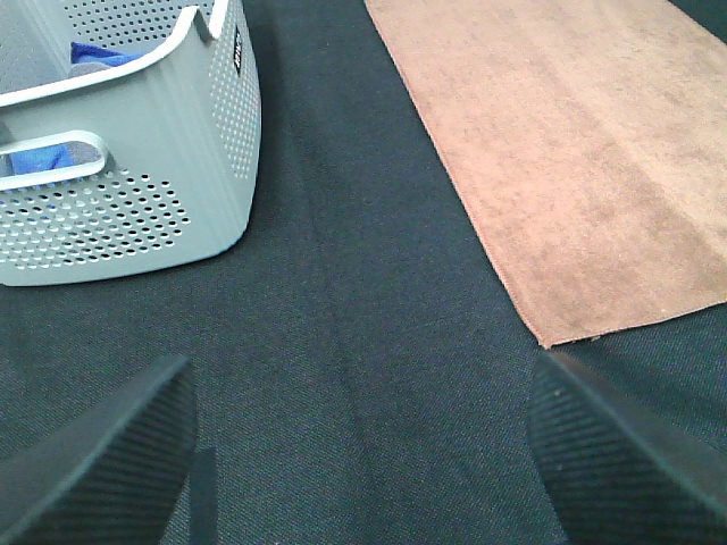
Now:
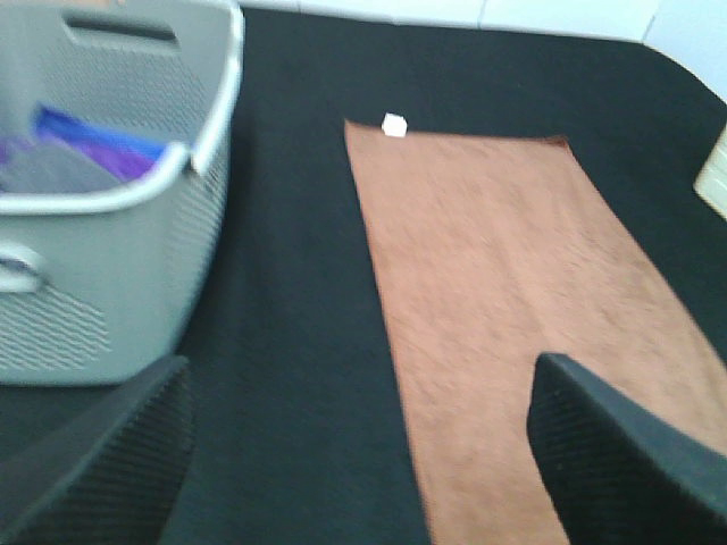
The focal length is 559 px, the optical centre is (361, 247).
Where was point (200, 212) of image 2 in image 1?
[235, 87]
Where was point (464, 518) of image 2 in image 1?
[549, 301]
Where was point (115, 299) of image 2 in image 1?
[178, 168]
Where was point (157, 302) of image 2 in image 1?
[217, 169]
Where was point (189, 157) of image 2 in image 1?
[205, 21]
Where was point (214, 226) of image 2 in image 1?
[251, 105]
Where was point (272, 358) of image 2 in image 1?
[338, 210]
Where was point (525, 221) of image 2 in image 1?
[567, 31]
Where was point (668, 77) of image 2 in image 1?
out of view
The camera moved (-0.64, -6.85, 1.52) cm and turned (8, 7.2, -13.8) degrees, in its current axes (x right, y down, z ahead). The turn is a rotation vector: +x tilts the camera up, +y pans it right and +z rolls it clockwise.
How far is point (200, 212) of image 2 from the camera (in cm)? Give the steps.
Match in image 1: (235, 87)
Lens distortion: small
With the camera's turn undone = (235, 87) rotated by (-8, -7.2, 13.8) degrees = (198, 131)
Disparity in y = 131 - 212 = -81 px
Pixels from centre = 131 - 247 = -116 px
Depth = (focal length * move down - pixels from centre * move ahead) / disparity = (559 * (-6.85) - (-116) * 1.52) / (-81) = (-3829.15 - (-176.32)) / (-81) = -3652.83 / (-81) = 45.1 cm
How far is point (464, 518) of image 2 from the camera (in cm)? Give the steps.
Match in image 1: (549, 301)
Lens distortion: small
With the camera's turn undone = (549, 301) rotated by (-8, -7.2, 13.8) degrees = (451, 413)
Disparity in y = 413 - 518 = -105 px
Pixels from centre = 413 - 247 = 166 px
Depth = (focal length * move down - pixels from centre * move ahead) / disparity = (559 * (-6.85) - 166 * 1.52) / (-105) = (-3829.15 - 252.32) / (-105) = -4081.47 / (-105) = 38.9 cm
